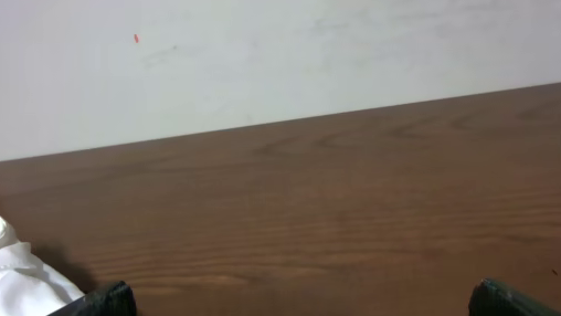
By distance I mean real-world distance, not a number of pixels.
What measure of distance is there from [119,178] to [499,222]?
19.27 inches

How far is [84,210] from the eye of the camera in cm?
47.2

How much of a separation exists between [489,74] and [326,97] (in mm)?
277

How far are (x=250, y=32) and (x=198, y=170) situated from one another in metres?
0.224

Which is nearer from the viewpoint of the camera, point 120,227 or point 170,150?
point 120,227

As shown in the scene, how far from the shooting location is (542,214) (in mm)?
329

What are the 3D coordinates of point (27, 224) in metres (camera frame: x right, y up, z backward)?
(-0.317, -0.084, -0.465)

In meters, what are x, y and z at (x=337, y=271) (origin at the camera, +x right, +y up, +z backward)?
(0.051, -0.101, -0.312)

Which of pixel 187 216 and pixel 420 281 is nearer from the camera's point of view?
pixel 420 281

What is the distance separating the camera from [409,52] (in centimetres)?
56.6

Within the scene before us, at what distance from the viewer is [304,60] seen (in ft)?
1.885

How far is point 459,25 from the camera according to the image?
21.49 inches

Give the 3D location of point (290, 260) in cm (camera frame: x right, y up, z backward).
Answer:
(1.0, -9.6, -33.4)

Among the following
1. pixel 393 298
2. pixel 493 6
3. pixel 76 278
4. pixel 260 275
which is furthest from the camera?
pixel 493 6

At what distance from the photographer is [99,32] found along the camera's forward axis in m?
0.562

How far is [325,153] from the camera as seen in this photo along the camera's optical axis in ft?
1.649

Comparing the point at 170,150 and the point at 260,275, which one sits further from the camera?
the point at 170,150

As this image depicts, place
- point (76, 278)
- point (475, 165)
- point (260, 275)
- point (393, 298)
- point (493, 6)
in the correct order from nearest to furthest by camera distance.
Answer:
1. point (393, 298)
2. point (260, 275)
3. point (76, 278)
4. point (475, 165)
5. point (493, 6)

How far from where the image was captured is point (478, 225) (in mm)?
330

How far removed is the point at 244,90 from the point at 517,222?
1.417 feet

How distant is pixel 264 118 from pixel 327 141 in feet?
0.457

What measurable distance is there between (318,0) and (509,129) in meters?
0.330

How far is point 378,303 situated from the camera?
276mm
